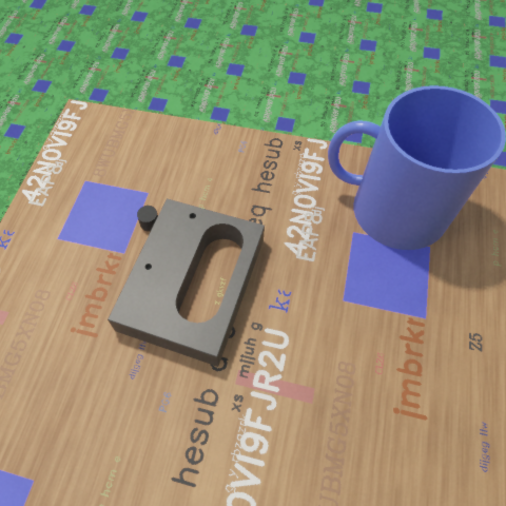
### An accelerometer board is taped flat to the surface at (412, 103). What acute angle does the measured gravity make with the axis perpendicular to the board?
90°

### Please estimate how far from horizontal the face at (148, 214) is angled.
1°

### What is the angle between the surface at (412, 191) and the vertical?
0°

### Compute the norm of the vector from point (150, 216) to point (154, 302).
0.10 meters

